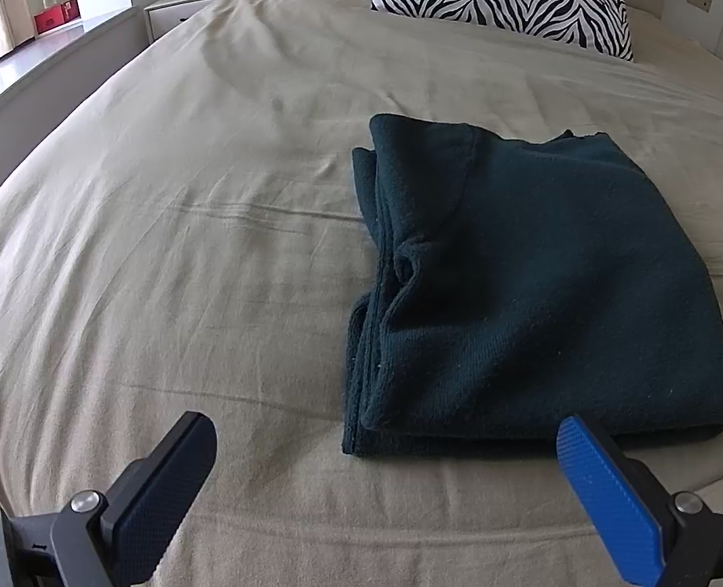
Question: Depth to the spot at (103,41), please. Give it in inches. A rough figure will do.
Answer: approx. 46 inches

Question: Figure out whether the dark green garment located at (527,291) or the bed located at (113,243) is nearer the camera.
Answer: the dark green garment

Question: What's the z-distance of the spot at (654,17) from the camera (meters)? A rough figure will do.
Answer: approx. 1.16 meters

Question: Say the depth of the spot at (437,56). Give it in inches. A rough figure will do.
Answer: approx. 20 inches

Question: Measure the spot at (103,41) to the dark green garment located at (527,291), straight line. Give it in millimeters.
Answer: approx. 1762 millimeters

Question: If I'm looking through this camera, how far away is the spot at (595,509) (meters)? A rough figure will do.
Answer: approx. 0.08 meters

